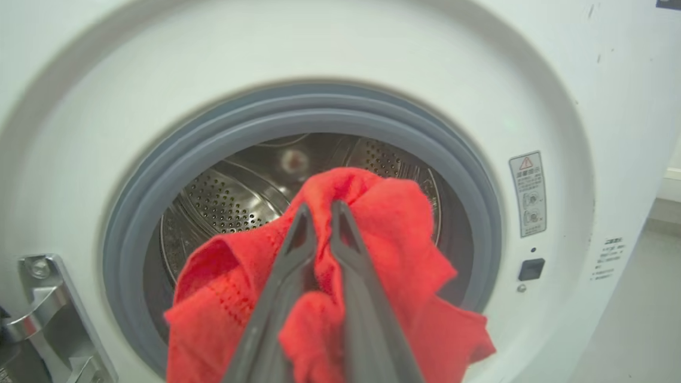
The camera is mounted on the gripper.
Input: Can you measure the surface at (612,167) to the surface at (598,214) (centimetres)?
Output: around 4.2 cm
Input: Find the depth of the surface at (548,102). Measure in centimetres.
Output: around 21.3 cm
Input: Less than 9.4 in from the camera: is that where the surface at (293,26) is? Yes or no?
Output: yes
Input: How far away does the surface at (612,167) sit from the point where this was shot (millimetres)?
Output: around 235 mm
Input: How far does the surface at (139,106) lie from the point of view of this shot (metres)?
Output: around 0.175 m
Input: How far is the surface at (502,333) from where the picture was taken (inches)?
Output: around 12.7 in
